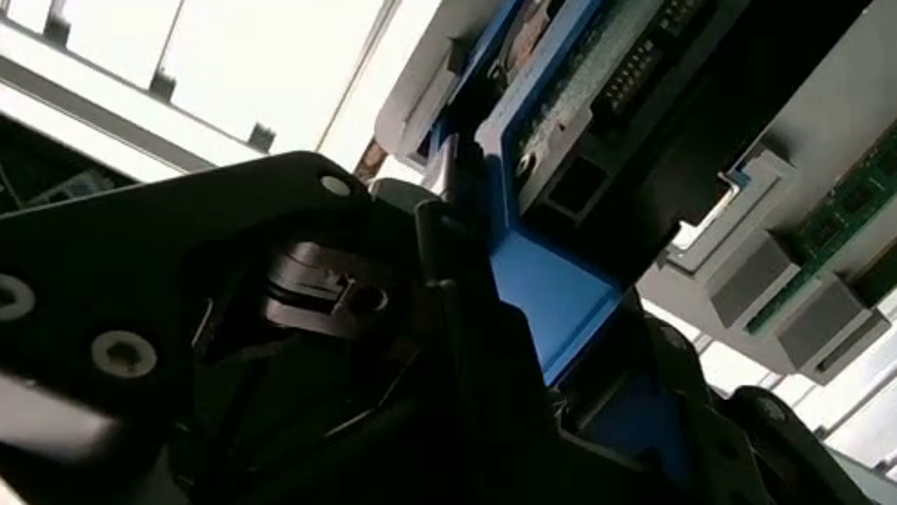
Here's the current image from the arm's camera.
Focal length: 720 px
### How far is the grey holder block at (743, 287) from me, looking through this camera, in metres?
Looking through the camera, the grey holder block at (743, 287) is about 0.272 m away.

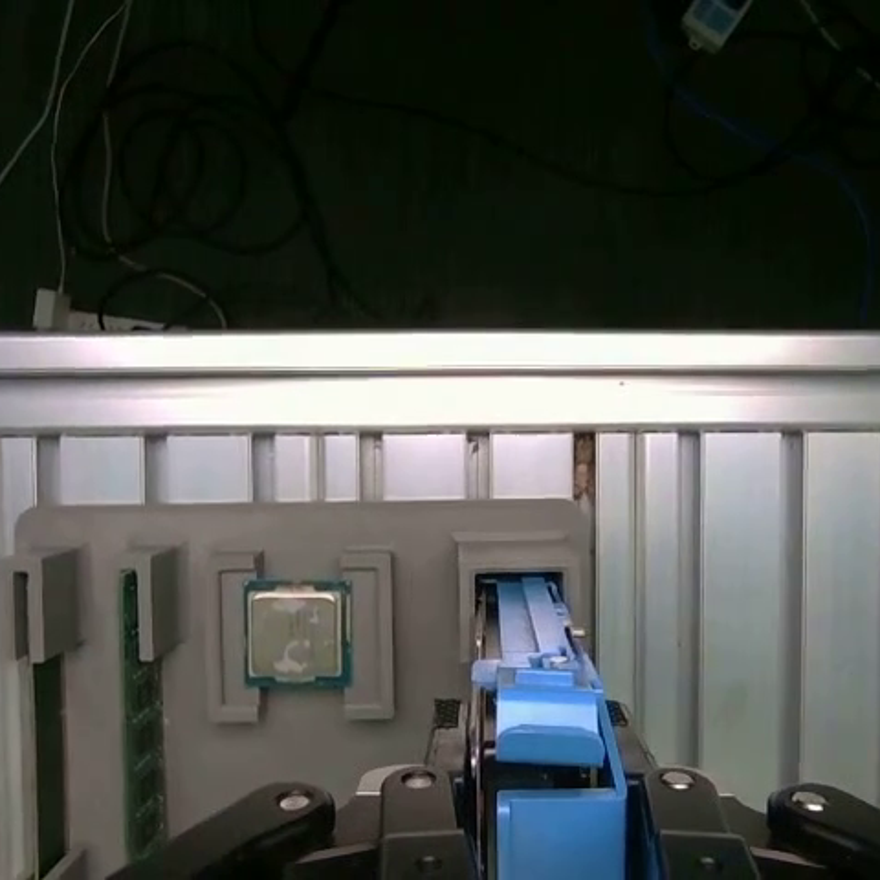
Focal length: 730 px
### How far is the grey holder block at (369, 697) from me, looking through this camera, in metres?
Looking through the camera, the grey holder block at (369, 697) is about 0.253 m away.

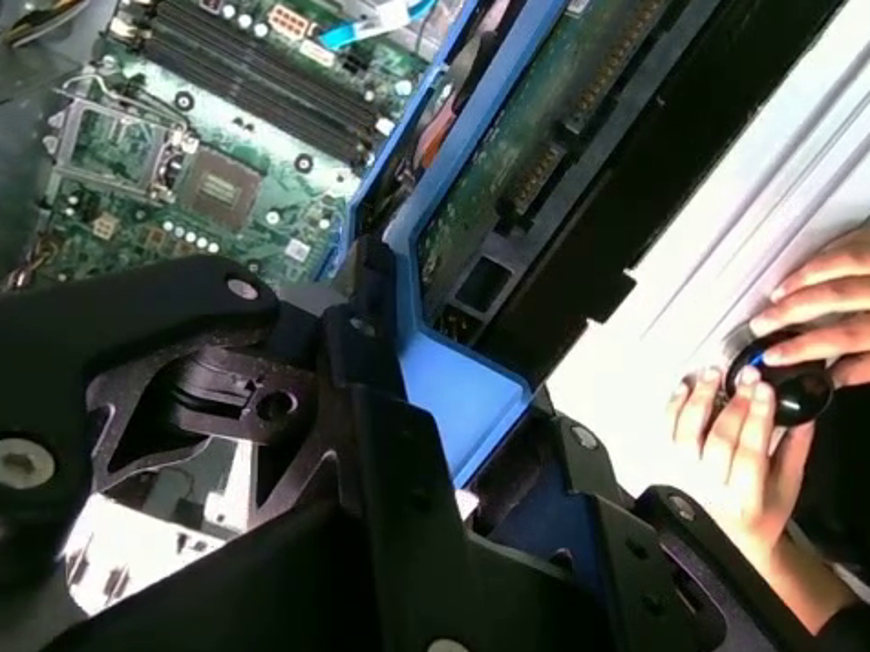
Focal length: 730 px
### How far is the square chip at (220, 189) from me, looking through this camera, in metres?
Looking through the camera, the square chip at (220, 189) is about 0.432 m away.

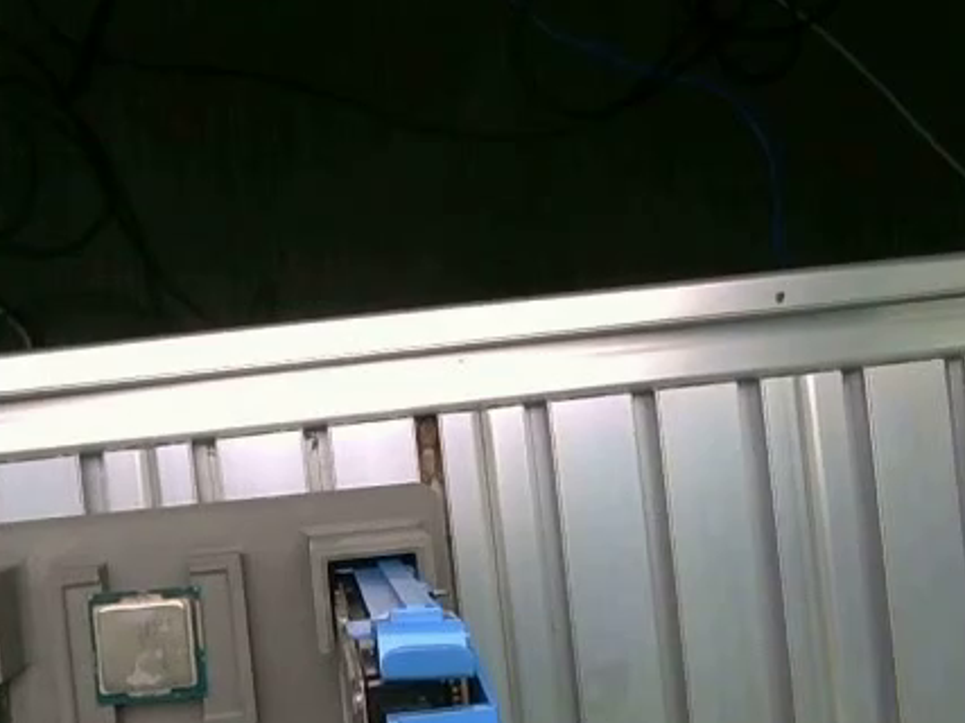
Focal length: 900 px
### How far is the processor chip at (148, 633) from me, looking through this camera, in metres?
Looking through the camera, the processor chip at (148, 633) is about 0.296 m away.

